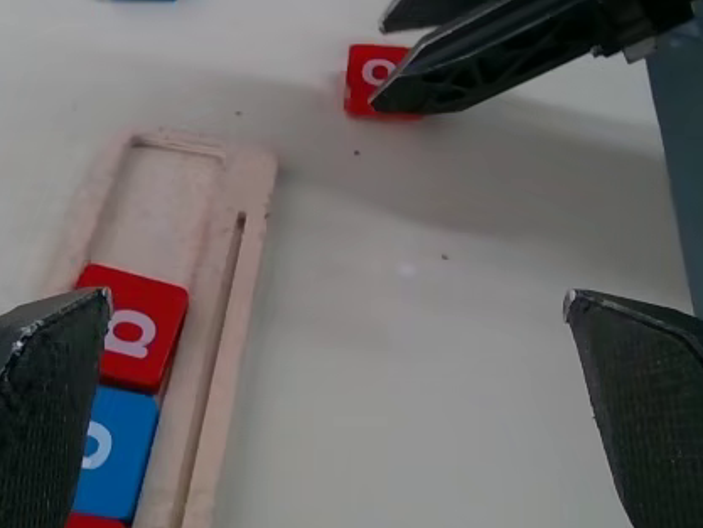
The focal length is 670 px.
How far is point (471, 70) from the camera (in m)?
0.216
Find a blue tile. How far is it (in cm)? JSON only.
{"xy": [123, 415], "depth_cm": 16.4}
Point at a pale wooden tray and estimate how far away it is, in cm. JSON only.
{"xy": [169, 208], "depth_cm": 21.3}
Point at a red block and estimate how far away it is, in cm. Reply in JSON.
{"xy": [147, 306], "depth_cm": 18.2}
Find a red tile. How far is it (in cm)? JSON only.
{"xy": [371, 61], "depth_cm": 25.0}
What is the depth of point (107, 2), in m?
0.272
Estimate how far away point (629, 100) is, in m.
0.277
